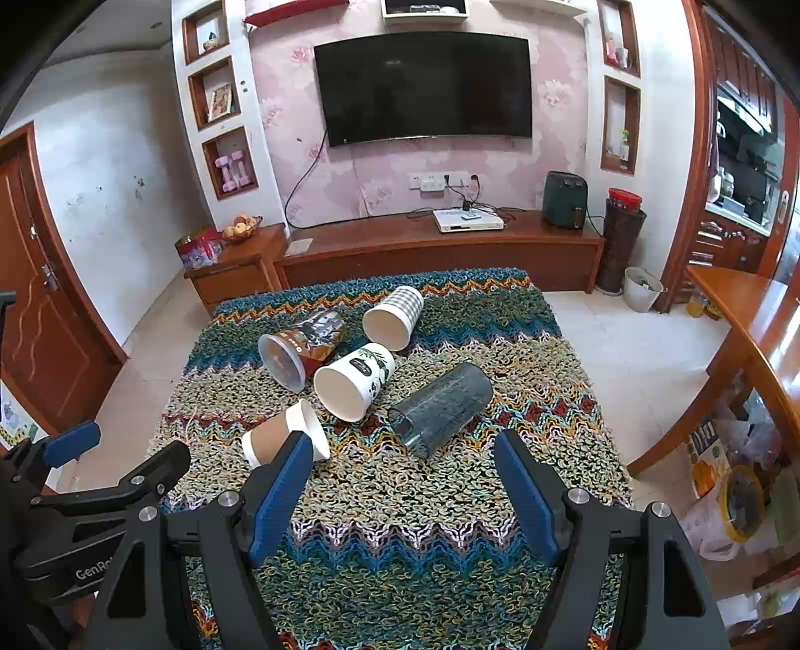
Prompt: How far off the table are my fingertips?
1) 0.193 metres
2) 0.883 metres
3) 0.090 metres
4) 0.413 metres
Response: 1

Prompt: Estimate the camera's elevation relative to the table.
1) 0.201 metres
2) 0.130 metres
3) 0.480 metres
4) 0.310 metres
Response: 4

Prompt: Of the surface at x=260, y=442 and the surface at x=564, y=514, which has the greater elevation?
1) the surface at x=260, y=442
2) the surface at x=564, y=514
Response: 2

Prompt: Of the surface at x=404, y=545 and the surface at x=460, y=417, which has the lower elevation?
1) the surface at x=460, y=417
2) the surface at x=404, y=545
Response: 2

